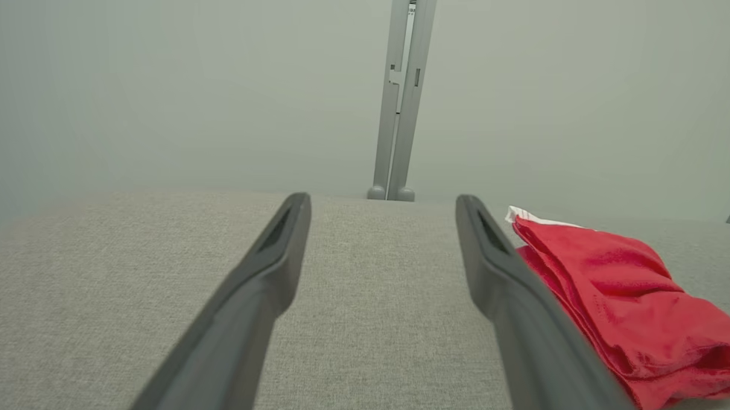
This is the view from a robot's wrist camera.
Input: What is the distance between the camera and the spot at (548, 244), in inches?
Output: About 12 inches.
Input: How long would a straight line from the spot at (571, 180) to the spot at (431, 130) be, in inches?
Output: About 15 inches.
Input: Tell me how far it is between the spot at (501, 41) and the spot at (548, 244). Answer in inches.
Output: About 21 inches.
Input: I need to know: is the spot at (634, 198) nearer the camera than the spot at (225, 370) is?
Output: No.
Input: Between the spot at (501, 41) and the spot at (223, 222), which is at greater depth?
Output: The spot at (501, 41).
